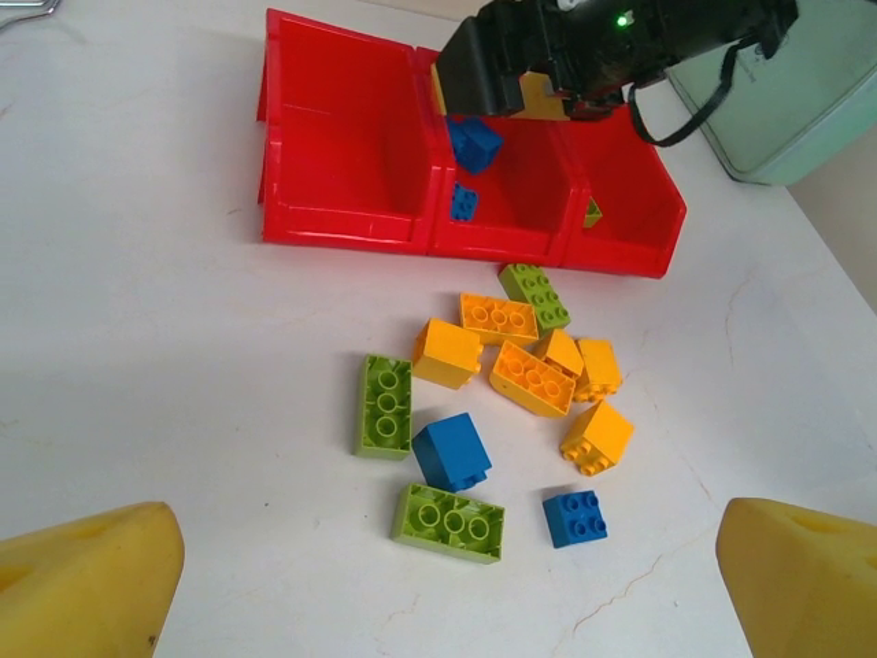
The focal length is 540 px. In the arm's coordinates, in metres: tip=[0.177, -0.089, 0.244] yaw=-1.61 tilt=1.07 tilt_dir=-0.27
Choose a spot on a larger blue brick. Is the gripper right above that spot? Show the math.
Larger blue brick: at (448, 448)
Where the gripper would land: (274, 625)
Error right in the picture ≈ 0.085 m
Error up in the picture ≈ 0.095 m
Picture right, in the arm's axes = (cos(yaw), sin(yaw)) = (cos(-1.61), sin(-1.61)) = (-0.039, -0.999)
Picture up, in the arm's axes = (-sin(yaw), cos(yaw)) = (0.999, -0.039)
Move = error right * picture right + error up * picture up = 0.085 * (-0.039, -0.999) + 0.095 * (0.999, -0.039) = (0.092, -0.089) m
New position = tip + move = (0.177, -0.089) + (0.092, -0.089) = (0.269, -0.178) m
Length of the move = sqrt(0.092^2 + (-0.089)^2) = 0.128 m
Lined up (within 0.02 m)? 0.128 >= 0.02, so no
